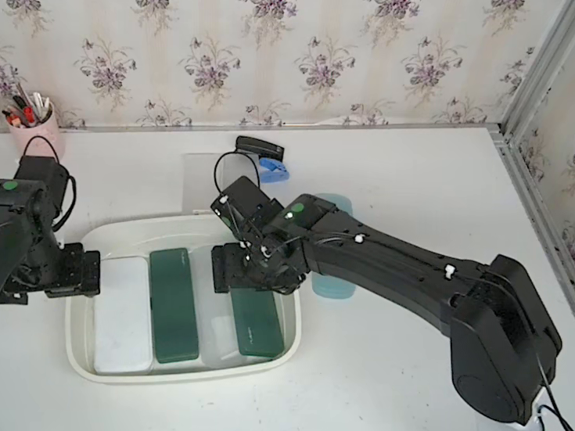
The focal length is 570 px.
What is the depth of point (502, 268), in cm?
51.9
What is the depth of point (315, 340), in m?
0.942
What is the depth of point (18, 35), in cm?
108.2
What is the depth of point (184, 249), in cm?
100.8
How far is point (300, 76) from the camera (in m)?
1.180
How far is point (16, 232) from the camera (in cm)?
57.5
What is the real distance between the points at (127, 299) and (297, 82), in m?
0.567
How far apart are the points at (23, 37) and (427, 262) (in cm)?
86.4
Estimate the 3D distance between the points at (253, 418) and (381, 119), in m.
0.719
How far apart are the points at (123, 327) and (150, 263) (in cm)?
12.0
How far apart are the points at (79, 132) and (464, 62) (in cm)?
82.0
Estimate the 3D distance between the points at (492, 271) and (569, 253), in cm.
71.7
